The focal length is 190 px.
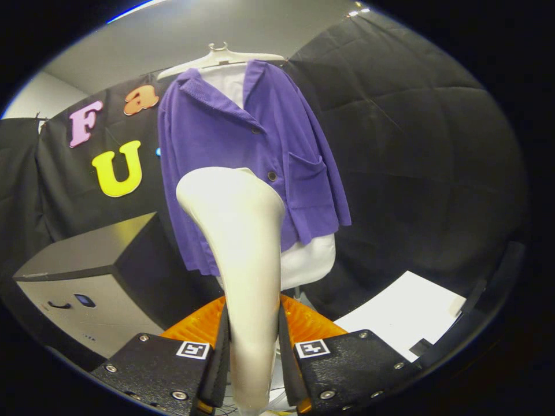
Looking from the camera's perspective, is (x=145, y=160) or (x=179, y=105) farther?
(x=145, y=160)

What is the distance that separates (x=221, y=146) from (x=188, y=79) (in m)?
0.236

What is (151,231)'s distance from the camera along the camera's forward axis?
0.371m

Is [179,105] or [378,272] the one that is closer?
[179,105]

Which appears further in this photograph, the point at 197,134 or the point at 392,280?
the point at 392,280

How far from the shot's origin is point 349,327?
1.332ft

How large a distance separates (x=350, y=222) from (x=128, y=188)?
103.7cm

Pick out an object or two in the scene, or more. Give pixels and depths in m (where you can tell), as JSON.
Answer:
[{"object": "white hanger", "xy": [220, 58]}, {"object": "grey box-shaped machine", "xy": [90, 277]}, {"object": "cream garment steamer", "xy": [240, 230], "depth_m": 0.122}, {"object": "purple jacket", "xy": [258, 145], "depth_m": 0.401}]

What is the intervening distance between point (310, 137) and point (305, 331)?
1.475 feet

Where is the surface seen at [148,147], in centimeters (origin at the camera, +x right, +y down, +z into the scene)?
(-66.9, -38.5, 79.2)

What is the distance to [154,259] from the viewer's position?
1.062ft

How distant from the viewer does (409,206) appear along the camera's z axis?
65.0 centimetres

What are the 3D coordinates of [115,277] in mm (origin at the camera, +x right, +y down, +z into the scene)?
(-217, 108, 170)

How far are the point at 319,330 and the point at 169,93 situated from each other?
1.855 ft

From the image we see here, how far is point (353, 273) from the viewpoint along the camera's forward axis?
1.082 meters

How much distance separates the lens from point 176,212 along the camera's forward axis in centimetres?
39.6

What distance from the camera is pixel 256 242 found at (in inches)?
4.84

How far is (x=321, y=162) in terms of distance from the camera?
43.3cm
